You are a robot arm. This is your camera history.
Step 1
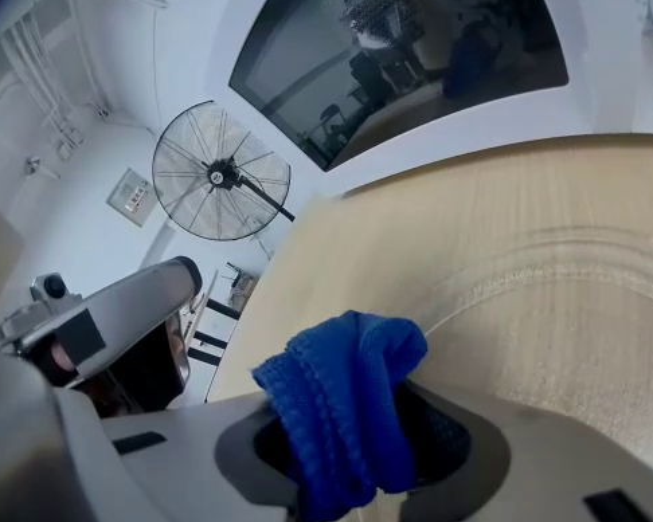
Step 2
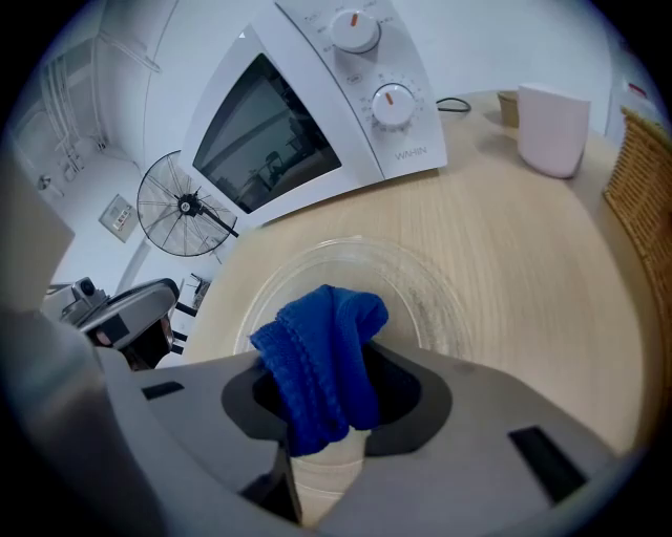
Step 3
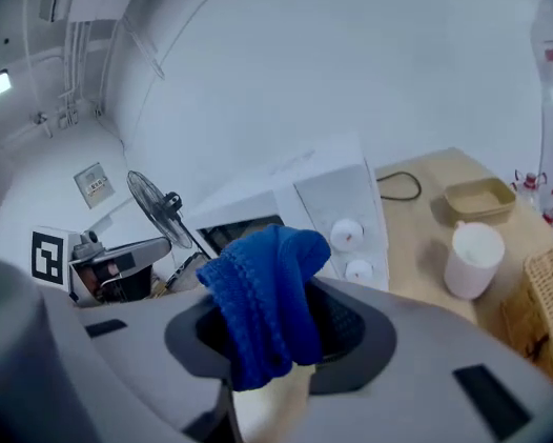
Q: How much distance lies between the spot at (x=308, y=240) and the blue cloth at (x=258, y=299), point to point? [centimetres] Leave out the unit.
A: 4.6
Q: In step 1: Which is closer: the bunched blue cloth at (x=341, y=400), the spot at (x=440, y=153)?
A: bunched blue cloth at (x=341, y=400)
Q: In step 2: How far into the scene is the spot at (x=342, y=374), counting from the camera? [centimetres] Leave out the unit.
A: 7.3
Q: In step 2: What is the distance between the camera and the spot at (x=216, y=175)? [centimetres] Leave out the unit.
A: 24.4
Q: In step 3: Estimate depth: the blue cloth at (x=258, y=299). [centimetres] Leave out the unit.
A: 7.2
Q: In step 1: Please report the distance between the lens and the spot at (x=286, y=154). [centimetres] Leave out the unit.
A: 27.4
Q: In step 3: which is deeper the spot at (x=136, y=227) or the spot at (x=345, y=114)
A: spot at (x=136, y=227)
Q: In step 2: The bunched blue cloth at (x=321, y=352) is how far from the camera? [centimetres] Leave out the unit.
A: 7.3
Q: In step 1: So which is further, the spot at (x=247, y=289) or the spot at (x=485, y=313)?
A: spot at (x=247, y=289)
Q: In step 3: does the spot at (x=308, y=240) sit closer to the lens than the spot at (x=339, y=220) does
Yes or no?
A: yes
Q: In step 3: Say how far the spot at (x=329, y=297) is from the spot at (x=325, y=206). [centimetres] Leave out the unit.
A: 12.1
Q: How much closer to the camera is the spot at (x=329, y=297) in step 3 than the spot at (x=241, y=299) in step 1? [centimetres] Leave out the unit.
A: 230.1
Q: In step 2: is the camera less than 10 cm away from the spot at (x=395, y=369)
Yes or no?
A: yes
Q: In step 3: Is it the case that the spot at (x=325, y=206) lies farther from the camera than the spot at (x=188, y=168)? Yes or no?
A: no
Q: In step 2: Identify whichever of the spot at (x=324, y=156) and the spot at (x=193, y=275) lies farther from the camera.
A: spot at (x=193, y=275)
